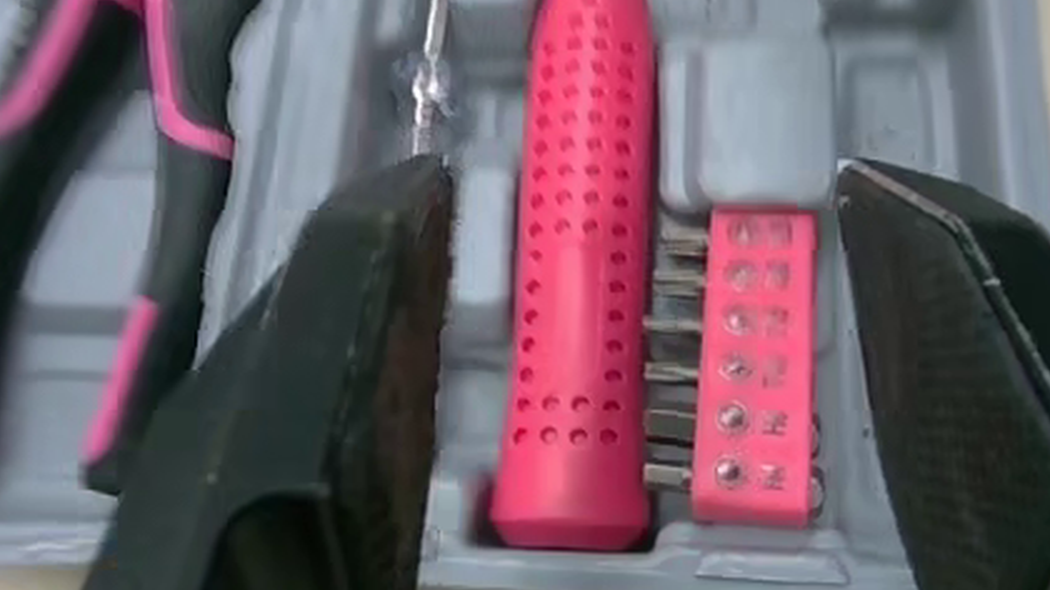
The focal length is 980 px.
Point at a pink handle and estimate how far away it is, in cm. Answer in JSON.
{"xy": [566, 491], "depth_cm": 13.9}
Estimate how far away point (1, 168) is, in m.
0.172
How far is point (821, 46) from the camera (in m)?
0.162
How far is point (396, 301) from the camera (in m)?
0.071
